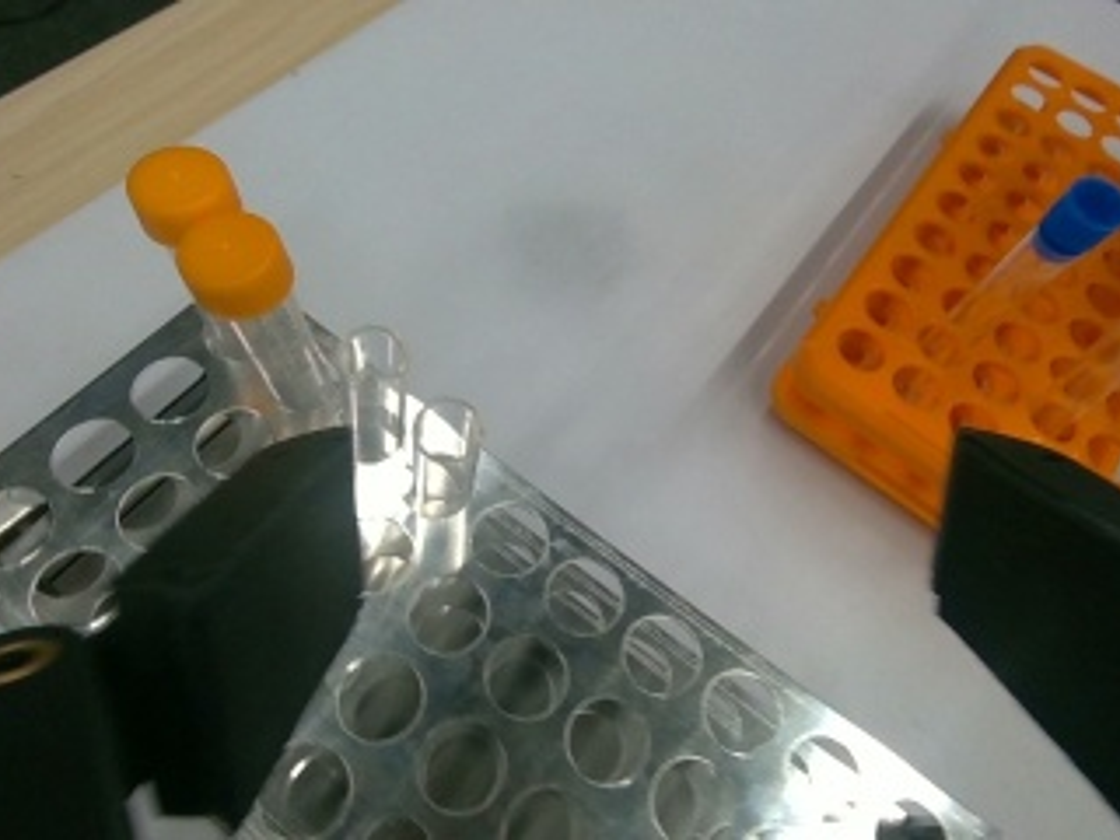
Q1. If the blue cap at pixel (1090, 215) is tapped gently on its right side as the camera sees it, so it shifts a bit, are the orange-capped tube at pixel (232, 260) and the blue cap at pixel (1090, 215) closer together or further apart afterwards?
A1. Closer together

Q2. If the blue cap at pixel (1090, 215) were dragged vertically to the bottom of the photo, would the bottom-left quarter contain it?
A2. No

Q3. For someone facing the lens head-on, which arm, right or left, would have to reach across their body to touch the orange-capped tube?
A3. Left

